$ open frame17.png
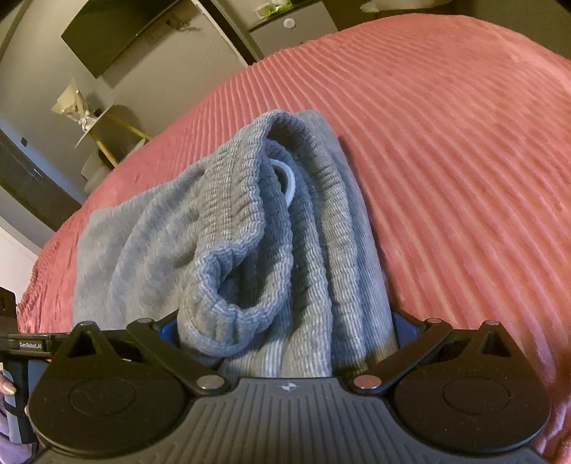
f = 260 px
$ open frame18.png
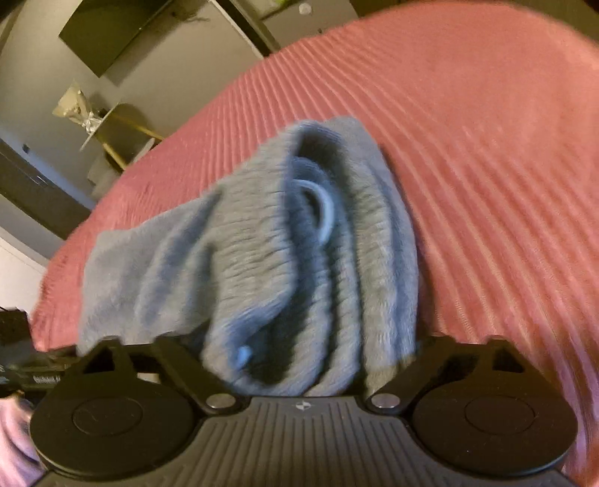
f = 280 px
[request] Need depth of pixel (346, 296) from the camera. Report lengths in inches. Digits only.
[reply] 4.4
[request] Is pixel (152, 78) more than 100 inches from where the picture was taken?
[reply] no
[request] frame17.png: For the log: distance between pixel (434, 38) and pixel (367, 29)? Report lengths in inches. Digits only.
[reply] 5.7
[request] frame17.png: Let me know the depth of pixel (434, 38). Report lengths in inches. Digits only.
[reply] 8.6
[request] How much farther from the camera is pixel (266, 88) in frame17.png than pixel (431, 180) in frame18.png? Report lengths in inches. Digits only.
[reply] 6.9
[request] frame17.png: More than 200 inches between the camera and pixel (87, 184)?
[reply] no
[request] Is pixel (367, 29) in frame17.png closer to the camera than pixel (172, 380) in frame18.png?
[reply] no
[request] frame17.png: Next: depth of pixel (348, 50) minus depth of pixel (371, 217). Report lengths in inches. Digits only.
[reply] 5.7
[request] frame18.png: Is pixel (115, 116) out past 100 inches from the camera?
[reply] no
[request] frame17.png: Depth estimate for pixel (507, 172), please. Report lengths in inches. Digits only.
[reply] 4.3
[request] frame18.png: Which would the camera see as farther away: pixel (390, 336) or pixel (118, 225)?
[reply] pixel (118, 225)
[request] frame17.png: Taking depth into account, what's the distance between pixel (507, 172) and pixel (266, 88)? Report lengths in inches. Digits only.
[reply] 12.6
